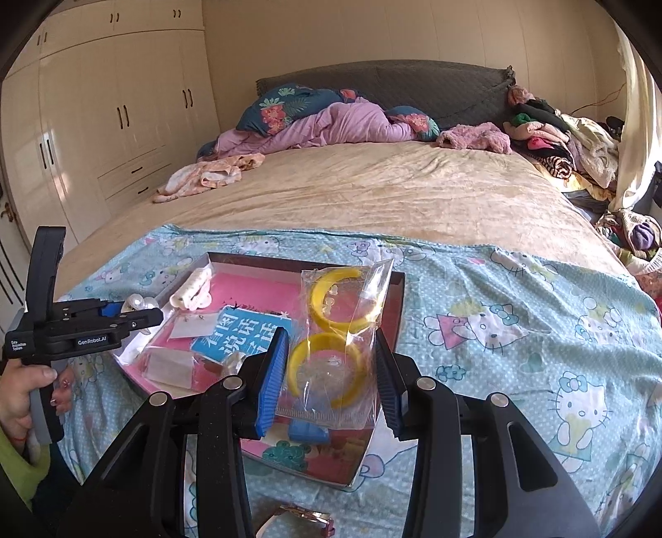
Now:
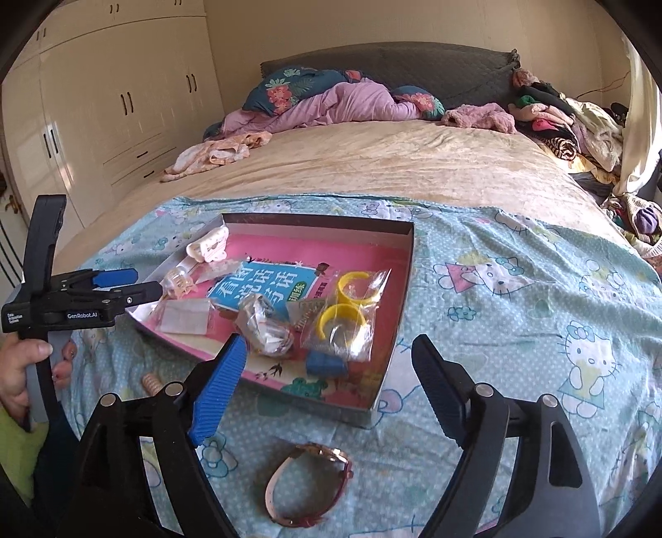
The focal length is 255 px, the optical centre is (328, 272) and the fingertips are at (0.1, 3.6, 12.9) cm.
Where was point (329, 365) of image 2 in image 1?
[311, 435]
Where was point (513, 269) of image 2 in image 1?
[508, 317]
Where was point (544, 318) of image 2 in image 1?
[536, 373]
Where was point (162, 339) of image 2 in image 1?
[146, 388]
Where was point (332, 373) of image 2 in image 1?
[315, 441]
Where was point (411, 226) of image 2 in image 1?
[403, 274]
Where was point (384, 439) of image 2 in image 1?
[365, 501]
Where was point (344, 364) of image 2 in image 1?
[326, 434]
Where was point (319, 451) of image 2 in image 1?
[301, 514]
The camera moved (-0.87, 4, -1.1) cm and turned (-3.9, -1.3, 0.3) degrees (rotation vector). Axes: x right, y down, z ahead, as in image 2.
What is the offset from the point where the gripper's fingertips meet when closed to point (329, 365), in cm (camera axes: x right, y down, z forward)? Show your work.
In image 1: (311, 435)
Lens distortion: too large to triangulate
Depth ≈ 17.3 cm
Right of the camera ≈ 0.1 cm
Down from the camera ≈ 6.7 cm
From the fingertips = (right, down, depth) - fingertips = (0.1, 6.7, 17.3) - (0.1, 3.6, 12.9) = (0.0, 3.1, 4.4) cm
Is that point where the fingertips would close? no
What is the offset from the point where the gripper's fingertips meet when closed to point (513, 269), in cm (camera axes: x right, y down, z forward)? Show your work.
In image 1: (508, 317)
Lens distortion: too large to triangulate
Depth ≈ 25.2 cm
Right of the camera ≈ 22.7 cm
Down from the camera ≈ -0.3 cm
From the fingertips = (right, down, depth) - fingertips = (22.7, -0.3, 25.2) - (0.1, 3.6, 12.9) = (22.6, -3.9, 12.3) cm
Is that point where the fingertips would close? no
